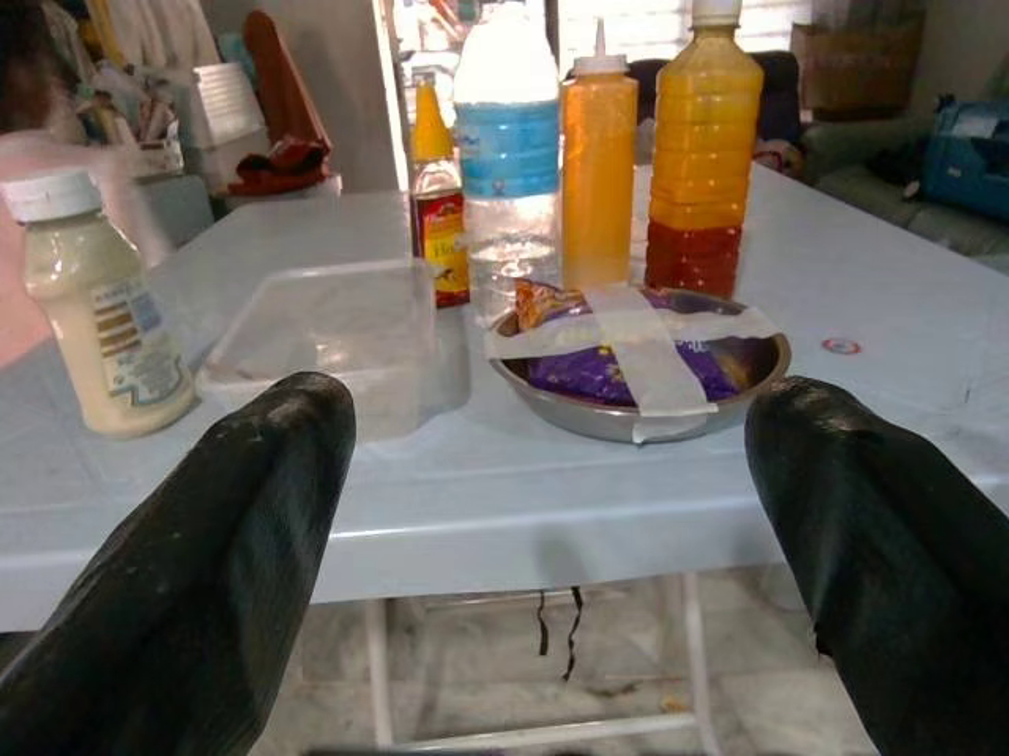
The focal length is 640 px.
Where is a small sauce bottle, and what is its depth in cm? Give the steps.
Location: (131, 378)
Edges: (41, 175), (151, 431)
Size in the image = √((151 − 41)² + (431 − 175)²) = 279 px
Physical size ≈ 13.8 cm
Depth = focal length × physical size ÷ size in the image = 640 × 13.8 ÷ 279 = 31.7 cm
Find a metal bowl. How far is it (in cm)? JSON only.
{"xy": [762, 358], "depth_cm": 34.4}
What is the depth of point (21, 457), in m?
0.348
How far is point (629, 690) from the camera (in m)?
0.978
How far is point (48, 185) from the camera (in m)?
0.293
